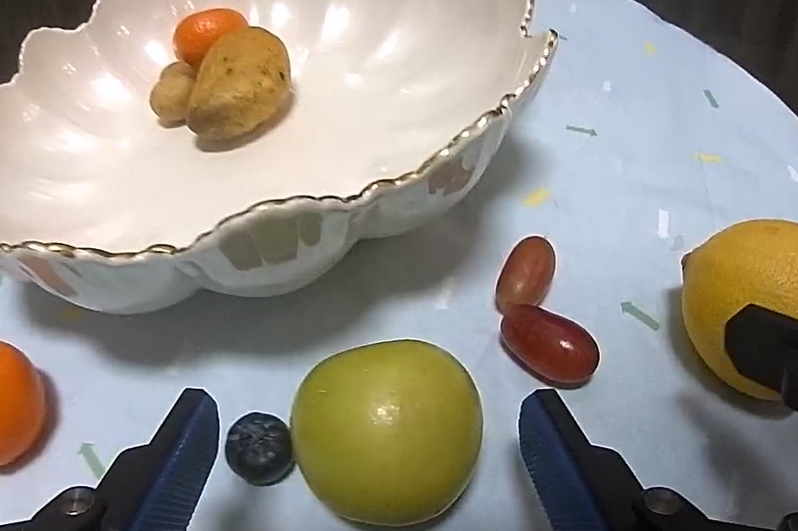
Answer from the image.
In a coordinate system for this image where y increases upward, would the green apple @ (388, 449) get a lower y value than the yellow-brown fruit @ (241, 87)? yes
To hide the blueberry @ (257, 446), which half of the photo should you cover, the right or left? left
For a person facing the camera, which one is on their left, the blueberry @ (257, 446) or the green apple @ (388, 449)? the green apple
Which side of the green apple @ (388, 449) would I tap, right or left as seen in the image, to move it farther from the yellow-brown fruit @ (241, 87)? left
